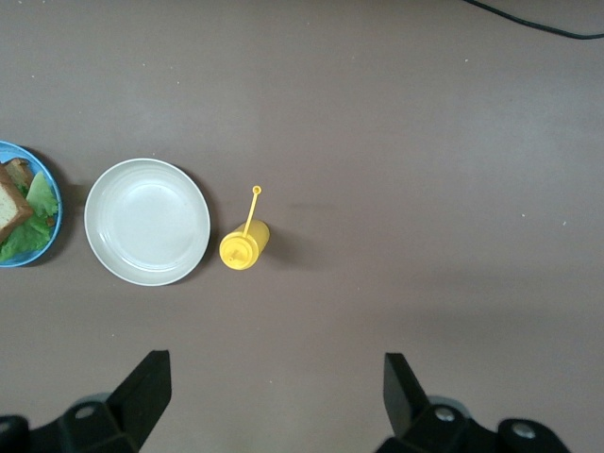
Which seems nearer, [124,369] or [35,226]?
[35,226]

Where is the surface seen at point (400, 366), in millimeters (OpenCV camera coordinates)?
(35, 51, 133)

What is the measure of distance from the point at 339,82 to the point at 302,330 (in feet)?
1.29

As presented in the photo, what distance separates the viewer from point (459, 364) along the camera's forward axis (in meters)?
0.59

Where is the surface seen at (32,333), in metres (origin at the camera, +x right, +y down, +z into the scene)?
(-0.465, 0.181, 0.619)

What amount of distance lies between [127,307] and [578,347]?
0.74m

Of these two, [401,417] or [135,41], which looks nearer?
[401,417]

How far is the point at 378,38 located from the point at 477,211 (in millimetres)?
300

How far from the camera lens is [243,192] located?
1.874 feet

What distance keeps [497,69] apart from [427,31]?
0.12m

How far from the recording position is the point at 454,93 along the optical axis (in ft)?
1.77

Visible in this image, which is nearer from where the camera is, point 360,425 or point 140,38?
point 140,38

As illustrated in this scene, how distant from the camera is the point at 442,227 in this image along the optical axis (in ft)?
1.86

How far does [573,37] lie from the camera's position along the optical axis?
0.52m

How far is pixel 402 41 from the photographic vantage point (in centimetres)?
53.2

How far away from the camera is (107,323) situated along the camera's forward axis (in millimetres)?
611

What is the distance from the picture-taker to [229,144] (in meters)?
0.56

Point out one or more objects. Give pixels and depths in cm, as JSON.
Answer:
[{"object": "blue plate", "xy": [58, 209], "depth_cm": 56.3}]
